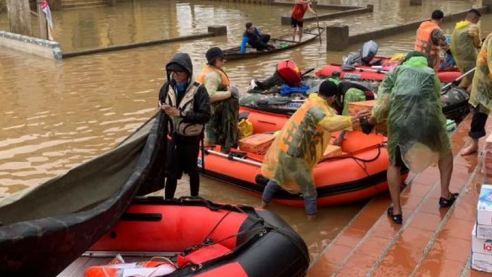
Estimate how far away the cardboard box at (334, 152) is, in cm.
620.7
